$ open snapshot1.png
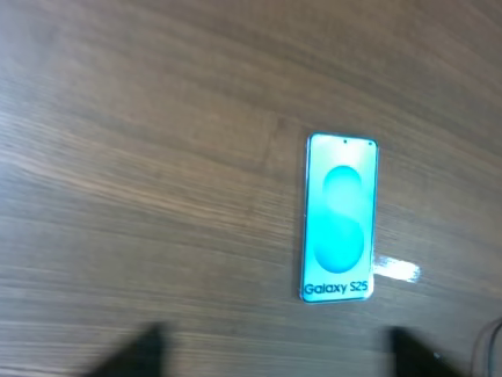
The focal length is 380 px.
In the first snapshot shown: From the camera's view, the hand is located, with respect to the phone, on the left.
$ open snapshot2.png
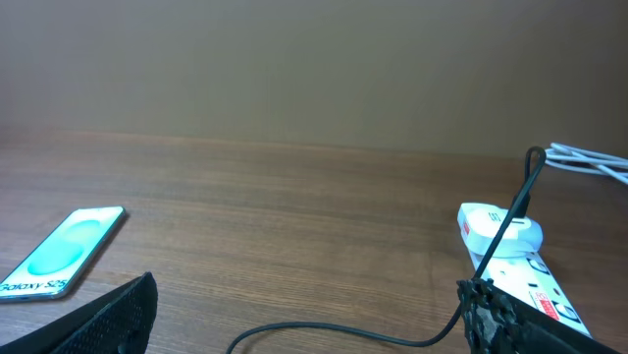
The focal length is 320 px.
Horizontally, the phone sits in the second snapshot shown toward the left.
